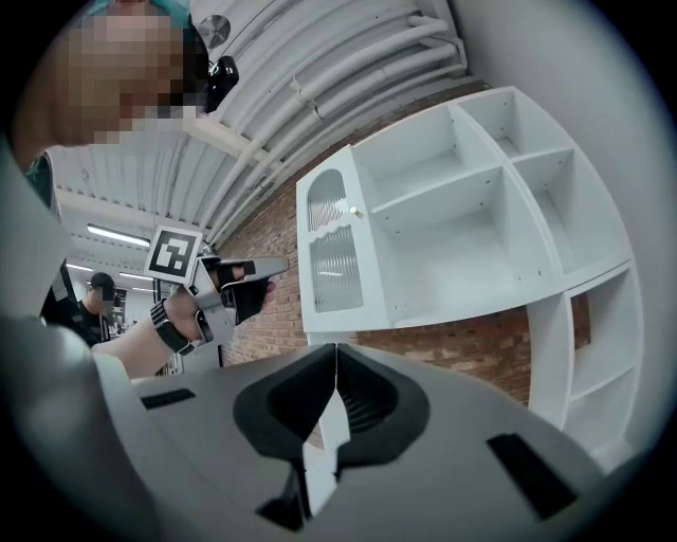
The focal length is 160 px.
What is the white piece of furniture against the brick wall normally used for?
Storing or displaying items

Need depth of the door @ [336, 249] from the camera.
50.2 centimeters

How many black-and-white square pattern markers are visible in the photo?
There is one black-and-white square pattern marker visible.

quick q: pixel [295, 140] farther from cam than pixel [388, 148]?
yes

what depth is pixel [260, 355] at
117.8 centimeters

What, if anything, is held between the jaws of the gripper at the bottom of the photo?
Nothing

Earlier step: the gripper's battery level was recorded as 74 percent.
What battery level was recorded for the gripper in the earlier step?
74 percent

